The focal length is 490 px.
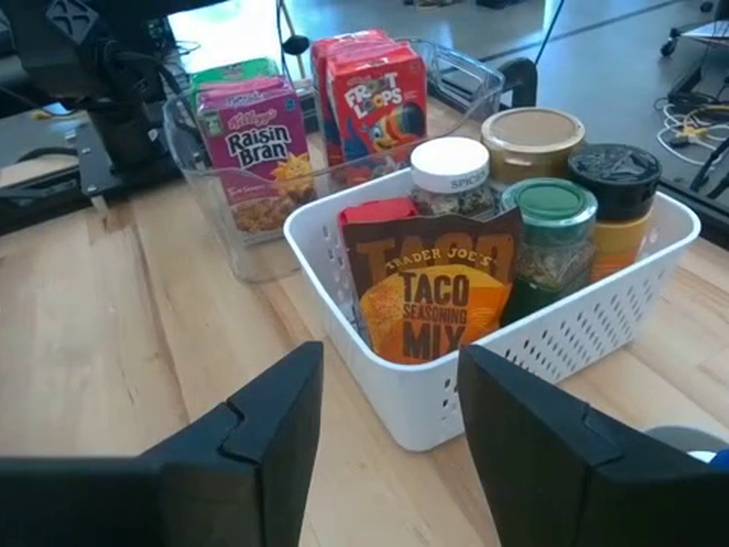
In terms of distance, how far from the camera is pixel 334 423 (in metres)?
0.288

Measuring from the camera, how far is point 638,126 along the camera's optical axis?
2228 mm

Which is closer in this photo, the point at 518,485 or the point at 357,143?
the point at 518,485

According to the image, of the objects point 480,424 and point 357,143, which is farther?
point 357,143

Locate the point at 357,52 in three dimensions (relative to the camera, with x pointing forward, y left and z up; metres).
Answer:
(0.405, 0.006, 0.182)

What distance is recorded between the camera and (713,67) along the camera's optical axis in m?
2.519

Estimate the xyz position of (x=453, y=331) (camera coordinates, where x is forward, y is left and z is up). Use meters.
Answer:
(0.253, -0.045, -0.030)

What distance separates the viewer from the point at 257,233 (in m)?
0.413

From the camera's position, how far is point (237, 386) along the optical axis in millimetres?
315

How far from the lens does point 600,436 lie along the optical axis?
0.213 ft

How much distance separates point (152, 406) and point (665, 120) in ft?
8.386

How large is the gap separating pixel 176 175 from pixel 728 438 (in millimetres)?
519

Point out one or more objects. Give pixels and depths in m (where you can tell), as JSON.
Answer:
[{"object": "red packet", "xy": [378, 211]}, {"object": "white slotted basket", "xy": [407, 407], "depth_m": 0.231}]

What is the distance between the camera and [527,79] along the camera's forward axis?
1.909 feet

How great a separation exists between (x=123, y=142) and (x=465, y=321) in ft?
1.390

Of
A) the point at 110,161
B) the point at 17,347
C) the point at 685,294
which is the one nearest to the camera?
the point at 685,294

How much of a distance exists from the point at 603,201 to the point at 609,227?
0.049ft

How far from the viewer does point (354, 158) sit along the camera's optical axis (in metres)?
0.420
